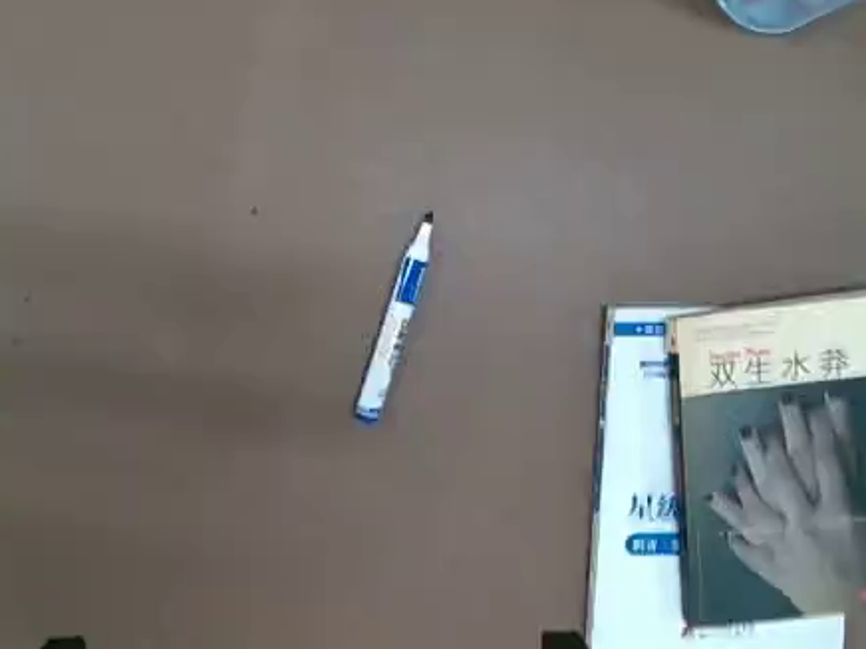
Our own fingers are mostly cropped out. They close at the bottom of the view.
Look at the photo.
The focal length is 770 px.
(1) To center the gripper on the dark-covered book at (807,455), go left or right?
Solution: Easy: right.
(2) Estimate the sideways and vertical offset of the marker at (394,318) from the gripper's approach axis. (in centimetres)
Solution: Move the gripper 2.6 centimetres right and 4.8 centimetres up.
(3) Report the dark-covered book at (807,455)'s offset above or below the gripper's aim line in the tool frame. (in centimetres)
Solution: It's 3.8 centimetres down in the gripper's frame.
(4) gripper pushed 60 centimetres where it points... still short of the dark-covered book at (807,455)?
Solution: no
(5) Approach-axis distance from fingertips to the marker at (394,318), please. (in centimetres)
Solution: 33.3 centimetres or so.
